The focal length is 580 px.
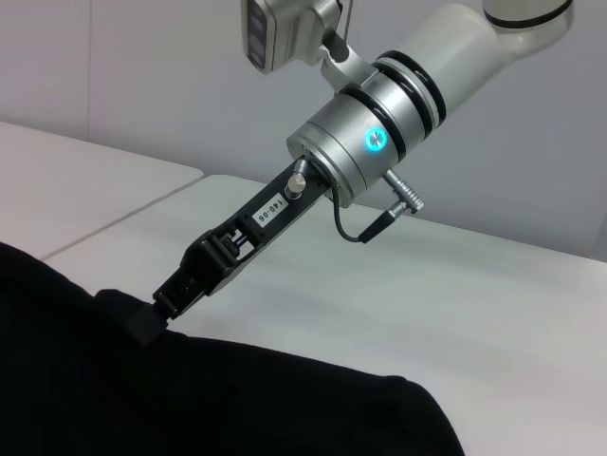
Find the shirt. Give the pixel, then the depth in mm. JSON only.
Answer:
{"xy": [114, 380], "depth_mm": 376}

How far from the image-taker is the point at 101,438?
33.0 centimetres

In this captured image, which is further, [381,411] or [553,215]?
[553,215]

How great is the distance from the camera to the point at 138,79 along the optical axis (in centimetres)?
87.0

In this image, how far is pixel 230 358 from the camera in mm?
410

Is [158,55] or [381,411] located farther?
[158,55]

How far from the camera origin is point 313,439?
0.35m

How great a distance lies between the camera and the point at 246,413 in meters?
0.36

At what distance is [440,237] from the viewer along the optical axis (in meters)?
0.74

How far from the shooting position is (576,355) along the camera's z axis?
1.673 feet

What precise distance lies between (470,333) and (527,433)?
128 millimetres

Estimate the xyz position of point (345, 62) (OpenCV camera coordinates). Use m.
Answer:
(0.033, -0.115, 0.395)

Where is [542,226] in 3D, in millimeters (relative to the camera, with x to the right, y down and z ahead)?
(335, -6, 794)

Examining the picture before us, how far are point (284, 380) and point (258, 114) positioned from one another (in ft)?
1.73

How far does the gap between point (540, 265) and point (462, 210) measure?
14.7 centimetres

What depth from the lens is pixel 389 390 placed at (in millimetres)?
397

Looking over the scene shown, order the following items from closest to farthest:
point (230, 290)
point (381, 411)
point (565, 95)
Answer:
1. point (381, 411)
2. point (230, 290)
3. point (565, 95)

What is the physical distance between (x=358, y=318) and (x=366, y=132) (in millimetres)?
201
